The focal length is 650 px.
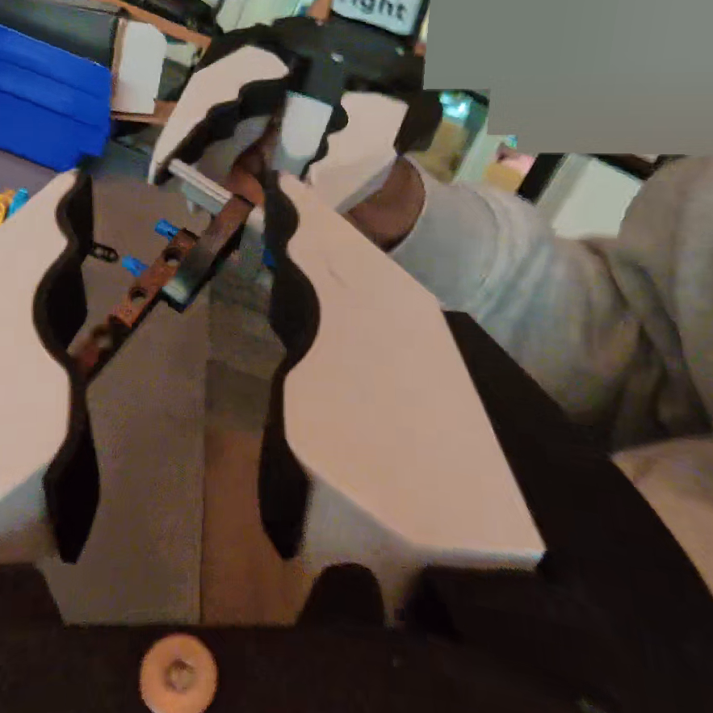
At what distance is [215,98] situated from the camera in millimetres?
211

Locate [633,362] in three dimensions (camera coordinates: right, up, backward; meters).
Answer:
(0.141, 0.006, -0.410)

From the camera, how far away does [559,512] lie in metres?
0.08

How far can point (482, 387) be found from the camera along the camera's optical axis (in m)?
0.09

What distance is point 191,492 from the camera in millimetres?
283

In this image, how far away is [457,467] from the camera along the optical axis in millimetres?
79

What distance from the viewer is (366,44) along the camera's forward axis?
281 mm

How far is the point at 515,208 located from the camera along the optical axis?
395mm

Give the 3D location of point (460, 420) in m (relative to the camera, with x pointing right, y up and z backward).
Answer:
(0.011, -0.006, -0.085)

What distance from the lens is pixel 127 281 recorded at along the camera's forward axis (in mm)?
407

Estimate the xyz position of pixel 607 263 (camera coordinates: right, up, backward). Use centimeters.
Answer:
(13.6, 6.1, -41.8)

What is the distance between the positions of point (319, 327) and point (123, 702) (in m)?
0.05

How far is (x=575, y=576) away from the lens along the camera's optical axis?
0.07 m
